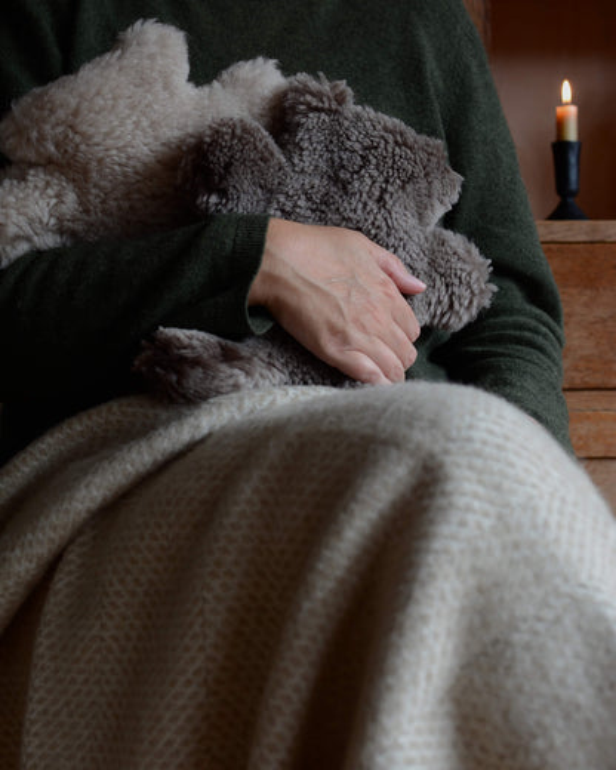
For the lit candle at x=566, y=116, the width is 20 millimetres.
Lengthwise, the black candle holder comes in at around 78 millimetres.
The longest side of the lit candle at x=566, y=116 is approximately 63 millimetres.
